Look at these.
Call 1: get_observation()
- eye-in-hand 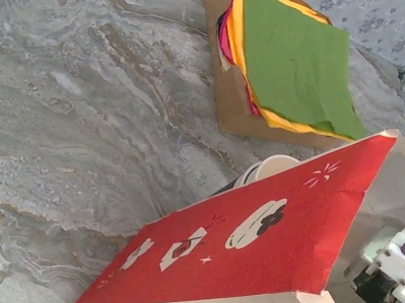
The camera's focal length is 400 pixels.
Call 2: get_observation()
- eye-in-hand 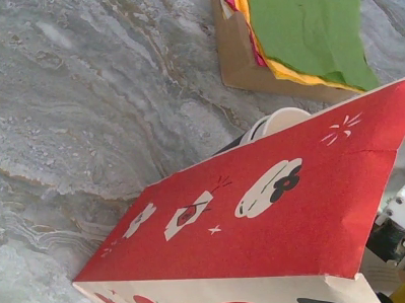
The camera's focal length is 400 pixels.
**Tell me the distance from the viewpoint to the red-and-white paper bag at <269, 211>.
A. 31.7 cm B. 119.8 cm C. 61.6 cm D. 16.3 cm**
D

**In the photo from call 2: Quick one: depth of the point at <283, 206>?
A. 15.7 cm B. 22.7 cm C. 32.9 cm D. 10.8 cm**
A

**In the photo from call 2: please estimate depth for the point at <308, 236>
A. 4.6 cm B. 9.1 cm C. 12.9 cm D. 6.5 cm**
C

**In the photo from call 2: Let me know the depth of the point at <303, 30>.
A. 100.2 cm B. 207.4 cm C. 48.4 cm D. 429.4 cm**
C

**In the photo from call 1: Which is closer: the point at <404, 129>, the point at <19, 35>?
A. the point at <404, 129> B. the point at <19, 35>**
B

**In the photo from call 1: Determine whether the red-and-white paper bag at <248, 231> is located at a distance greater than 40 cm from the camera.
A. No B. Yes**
A

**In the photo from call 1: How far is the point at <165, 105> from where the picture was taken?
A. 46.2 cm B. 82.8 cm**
A

